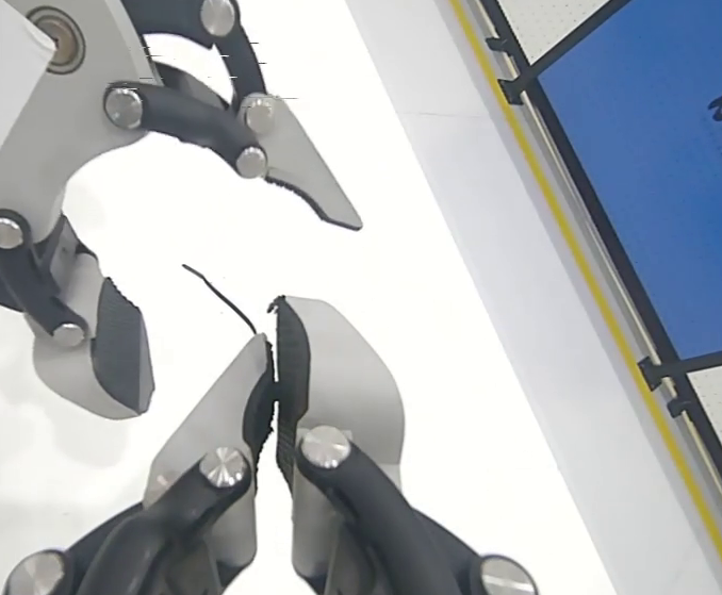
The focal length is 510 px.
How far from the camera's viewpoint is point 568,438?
5.700ft

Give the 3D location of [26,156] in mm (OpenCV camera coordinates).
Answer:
(-79, -33, 105)

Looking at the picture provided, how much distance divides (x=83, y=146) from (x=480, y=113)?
2.23 meters

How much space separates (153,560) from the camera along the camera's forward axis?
0.06 metres

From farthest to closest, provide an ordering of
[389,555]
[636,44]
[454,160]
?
[636,44] → [454,160] → [389,555]

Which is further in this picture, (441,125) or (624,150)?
(624,150)

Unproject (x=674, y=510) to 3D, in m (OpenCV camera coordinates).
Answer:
(1.170, 0.818, 1.961)

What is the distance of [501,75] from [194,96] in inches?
99.27

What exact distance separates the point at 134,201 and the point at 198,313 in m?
0.09

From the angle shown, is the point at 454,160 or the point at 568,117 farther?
the point at 568,117

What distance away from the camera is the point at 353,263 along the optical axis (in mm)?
439

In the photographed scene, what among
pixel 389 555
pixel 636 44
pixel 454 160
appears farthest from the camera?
pixel 636 44

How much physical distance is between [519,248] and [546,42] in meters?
1.00

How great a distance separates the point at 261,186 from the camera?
40.2cm

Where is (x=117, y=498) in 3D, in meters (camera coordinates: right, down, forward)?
(-0.134, 0.112, 0.241)

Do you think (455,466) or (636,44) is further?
(636,44)

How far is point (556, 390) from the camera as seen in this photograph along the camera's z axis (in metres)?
1.79

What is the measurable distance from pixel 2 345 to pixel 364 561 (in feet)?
0.83

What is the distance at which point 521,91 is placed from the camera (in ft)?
7.82

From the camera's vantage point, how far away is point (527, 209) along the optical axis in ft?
6.90

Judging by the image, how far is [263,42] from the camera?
0.48 meters

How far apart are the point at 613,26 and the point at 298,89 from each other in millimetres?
2148

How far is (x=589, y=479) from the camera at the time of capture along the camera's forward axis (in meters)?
1.73
